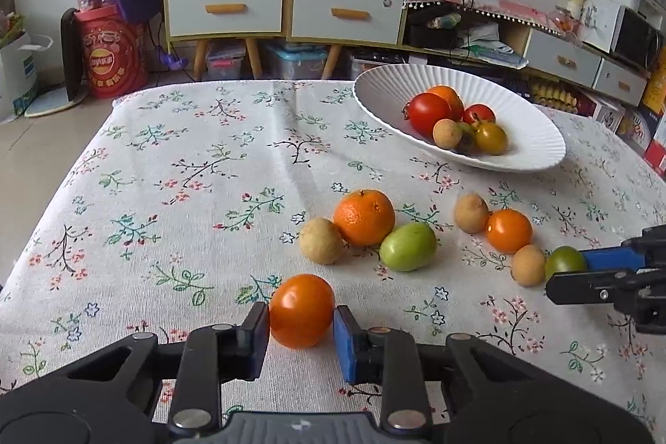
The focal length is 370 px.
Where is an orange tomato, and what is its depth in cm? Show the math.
Pixel: (302, 310)
Edge pixels: (301, 274), (303, 349)
Apparent span = sqrt((303 - 301)**2 + (349 - 274)**2) = 75 px
Real span ~ 3.3 cm
Distance = focal length * real span / apparent span = 370 * 3.3 / 75 = 16.3 cm
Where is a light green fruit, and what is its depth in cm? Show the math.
Pixel: (408, 246)
Edge pixels: (400, 225), (415, 270)
Apparent span = sqrt((415 - 400)**2 + (270 - 225)**2) = 47 px
Real span ~ 2.7 cm
Distance = focal length * real span / apparent span = 370 * 2.7 / 47 = 21.3 cm
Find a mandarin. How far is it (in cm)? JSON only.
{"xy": [364, 217], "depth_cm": 20.8}
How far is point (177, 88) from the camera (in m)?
0.390
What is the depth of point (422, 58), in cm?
116.2
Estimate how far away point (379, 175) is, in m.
0.276
